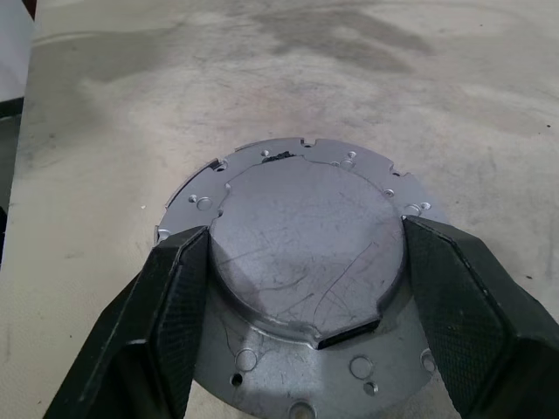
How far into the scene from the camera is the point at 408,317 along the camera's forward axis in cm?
8.6

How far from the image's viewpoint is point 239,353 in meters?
0.08

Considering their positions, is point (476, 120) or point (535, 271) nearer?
point (535, 271)

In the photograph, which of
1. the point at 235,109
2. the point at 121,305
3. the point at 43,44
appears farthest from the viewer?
the point at 43,44

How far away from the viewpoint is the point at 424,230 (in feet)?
0.28

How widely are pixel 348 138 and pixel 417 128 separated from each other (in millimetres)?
37

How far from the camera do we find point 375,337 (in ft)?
0.28

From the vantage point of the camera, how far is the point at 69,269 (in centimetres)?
14.0

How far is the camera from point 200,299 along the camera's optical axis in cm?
8.5

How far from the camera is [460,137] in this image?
0.17m

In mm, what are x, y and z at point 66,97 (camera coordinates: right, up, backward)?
(-129, 70, -211)

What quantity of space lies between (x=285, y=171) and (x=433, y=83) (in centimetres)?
14.0

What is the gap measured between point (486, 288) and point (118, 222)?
0.464 feet

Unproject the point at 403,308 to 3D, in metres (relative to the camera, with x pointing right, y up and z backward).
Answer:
(0.033, -0.025, -0.087)

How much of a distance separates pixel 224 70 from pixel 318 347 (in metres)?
0.19

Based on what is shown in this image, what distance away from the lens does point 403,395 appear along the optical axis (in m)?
0.08

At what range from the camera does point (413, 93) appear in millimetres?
195

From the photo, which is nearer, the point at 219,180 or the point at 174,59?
the point at 219,180

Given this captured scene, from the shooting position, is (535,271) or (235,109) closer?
(535,271)

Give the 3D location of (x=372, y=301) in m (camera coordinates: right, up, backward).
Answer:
(0.024, -0.023, -0.086)

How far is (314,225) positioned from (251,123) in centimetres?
10.5

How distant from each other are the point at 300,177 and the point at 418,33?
189 millimetres

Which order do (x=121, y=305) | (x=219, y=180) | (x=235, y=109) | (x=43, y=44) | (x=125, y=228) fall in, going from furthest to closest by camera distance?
1. (x=43, y=44)
2. (x=235, y=109)
3. (x=125, y=228)
4. (x=219, y=180)
5. (x=121, y=305)
